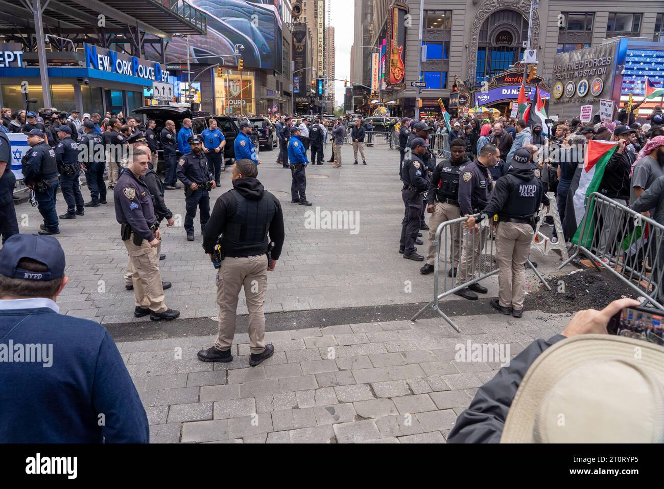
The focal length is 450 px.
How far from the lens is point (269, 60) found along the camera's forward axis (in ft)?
237

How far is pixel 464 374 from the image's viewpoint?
180 inches

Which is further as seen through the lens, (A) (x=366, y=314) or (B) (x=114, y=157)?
(B) (x=114, y=157)

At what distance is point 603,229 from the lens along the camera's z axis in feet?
22.9

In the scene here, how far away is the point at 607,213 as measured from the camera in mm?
6832

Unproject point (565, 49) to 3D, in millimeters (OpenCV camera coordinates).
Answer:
(26634, -22209, 51219)

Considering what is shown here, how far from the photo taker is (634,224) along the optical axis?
232 inches

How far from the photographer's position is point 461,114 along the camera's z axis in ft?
111

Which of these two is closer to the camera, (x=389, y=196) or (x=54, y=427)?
(x=54, y=427)

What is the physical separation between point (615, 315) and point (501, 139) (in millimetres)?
12134

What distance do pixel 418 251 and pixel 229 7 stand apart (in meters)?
72.3

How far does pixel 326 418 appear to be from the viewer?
3.87m

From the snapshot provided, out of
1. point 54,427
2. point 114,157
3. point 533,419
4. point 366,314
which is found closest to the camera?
point 533,419

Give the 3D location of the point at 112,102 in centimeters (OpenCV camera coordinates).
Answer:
(-1322, -855, 2702)

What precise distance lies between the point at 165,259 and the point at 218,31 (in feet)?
229

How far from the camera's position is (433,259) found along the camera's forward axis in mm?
7742

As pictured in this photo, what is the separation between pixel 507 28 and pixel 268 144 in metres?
37.9

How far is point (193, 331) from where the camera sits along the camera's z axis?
18.1ft

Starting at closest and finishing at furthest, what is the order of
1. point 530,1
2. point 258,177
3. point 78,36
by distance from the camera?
point 258,177 < point 78,36 < point 530,1

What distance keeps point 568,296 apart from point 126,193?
20.7ft

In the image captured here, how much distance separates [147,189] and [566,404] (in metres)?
5.69

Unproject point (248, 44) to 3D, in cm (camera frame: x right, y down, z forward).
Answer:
(-1303, -3120, 7012)

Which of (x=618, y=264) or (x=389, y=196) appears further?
(x=389, y=196)
